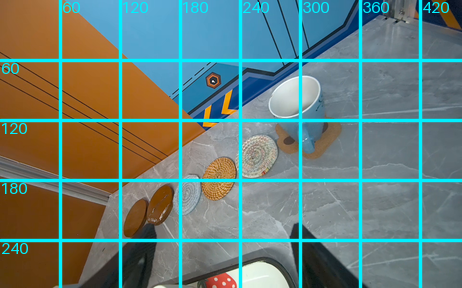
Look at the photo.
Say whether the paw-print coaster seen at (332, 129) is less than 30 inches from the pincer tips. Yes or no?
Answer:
Yes
